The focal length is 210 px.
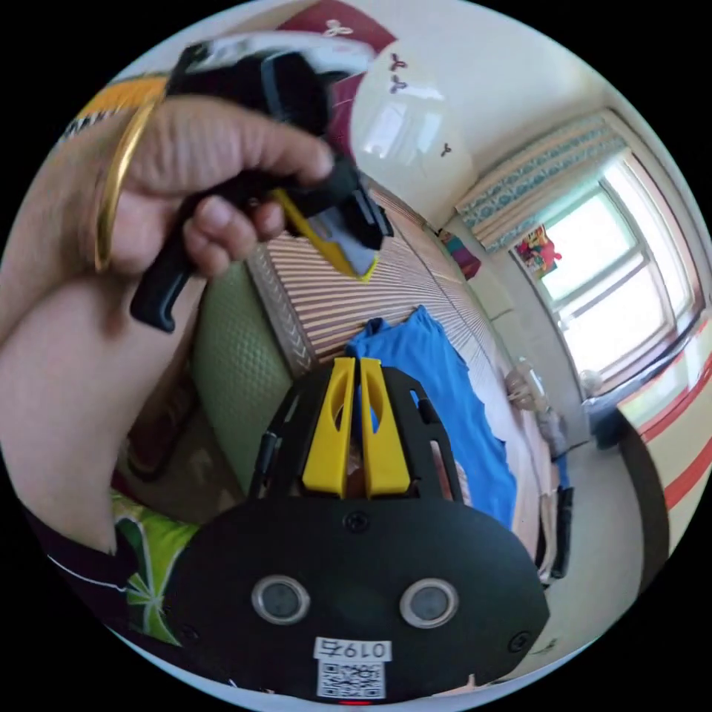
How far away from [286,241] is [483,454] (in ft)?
1.68

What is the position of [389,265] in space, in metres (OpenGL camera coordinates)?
(0.093, 0.258, -0.517)

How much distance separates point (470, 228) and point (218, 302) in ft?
6.59

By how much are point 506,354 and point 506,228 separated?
1.07 metres

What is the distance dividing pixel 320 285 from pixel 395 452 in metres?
0.25

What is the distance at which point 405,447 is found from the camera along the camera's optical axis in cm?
7.0

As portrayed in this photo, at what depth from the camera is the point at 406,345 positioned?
30.6 cm

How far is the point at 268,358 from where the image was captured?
0.19 meters

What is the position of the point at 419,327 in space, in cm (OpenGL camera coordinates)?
(11.4, 6.1, -35.5)

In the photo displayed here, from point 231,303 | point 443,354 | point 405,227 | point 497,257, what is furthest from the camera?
point 497,257

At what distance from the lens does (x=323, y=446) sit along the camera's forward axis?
0.07 meters

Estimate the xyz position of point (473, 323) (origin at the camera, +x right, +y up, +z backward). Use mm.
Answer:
(588, 189, -924)

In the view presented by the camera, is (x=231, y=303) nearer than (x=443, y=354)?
Yes

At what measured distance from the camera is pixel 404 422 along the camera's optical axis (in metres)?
0.08

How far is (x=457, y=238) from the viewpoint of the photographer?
1.61 m

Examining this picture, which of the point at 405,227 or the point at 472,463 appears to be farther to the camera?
the point at 405,227

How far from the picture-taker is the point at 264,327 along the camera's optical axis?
200 mm

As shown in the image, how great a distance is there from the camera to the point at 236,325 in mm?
194

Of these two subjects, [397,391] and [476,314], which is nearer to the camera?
[397,391]

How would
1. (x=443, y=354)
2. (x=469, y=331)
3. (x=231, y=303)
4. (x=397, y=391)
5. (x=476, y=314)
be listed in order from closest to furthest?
1. (x=397, y=391)
2. (x=231, y=303)
3. (x=443, y=354)
4. (x=469, y=331)
5. (x=476, y=314)

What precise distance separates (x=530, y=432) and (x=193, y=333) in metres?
1.54

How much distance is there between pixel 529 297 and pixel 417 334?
1.87 m

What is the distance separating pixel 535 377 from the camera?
81.4 centimetres
